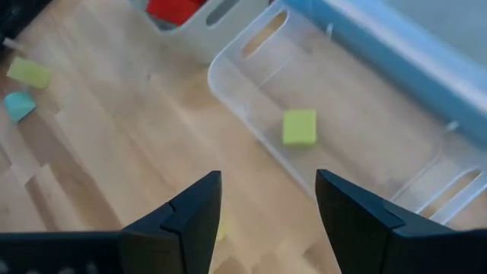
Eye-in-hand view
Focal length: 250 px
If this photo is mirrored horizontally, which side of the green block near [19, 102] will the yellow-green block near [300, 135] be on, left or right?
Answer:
left
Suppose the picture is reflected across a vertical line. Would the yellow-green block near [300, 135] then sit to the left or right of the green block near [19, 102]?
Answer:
left
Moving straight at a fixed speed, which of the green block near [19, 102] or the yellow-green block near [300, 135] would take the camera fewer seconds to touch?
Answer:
the yellow-green block
